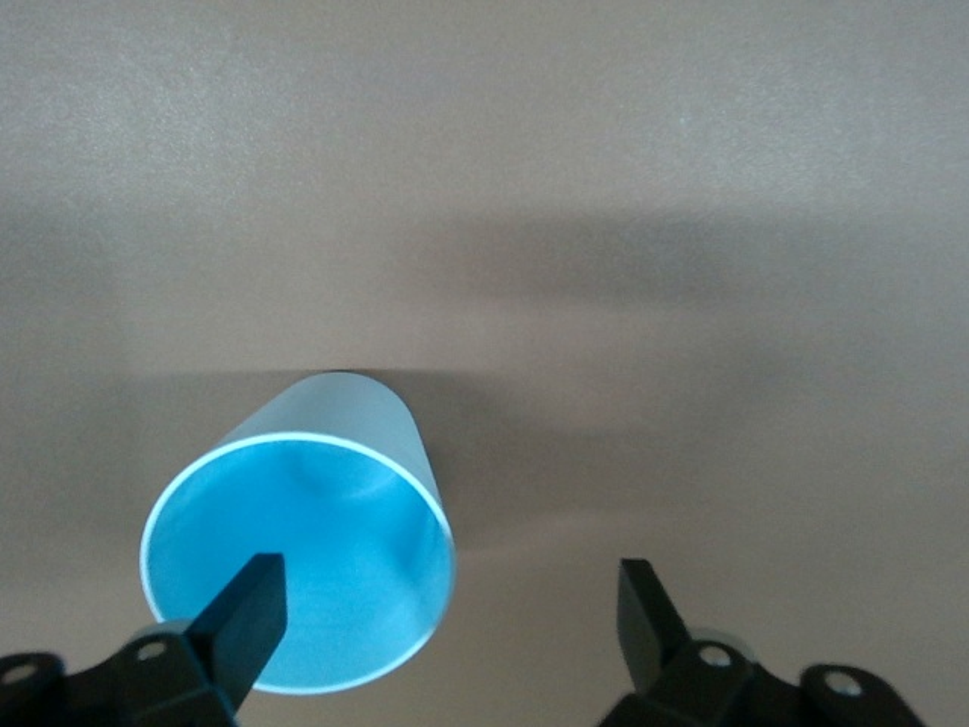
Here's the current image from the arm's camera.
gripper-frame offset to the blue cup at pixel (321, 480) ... left 5.6 cm, up 1.3 cm and forward 6.7 cm
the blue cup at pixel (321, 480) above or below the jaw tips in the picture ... above
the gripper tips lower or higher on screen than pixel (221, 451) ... lower
